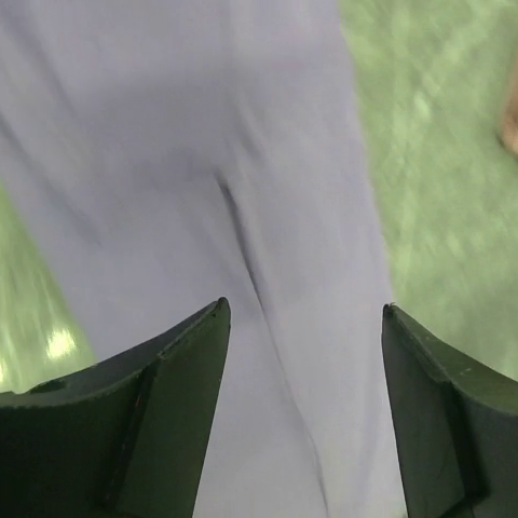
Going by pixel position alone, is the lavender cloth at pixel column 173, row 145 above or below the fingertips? Above.
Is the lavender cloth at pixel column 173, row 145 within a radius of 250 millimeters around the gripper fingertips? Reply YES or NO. YES.
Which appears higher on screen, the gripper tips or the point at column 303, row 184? The point at column 303, row 184.
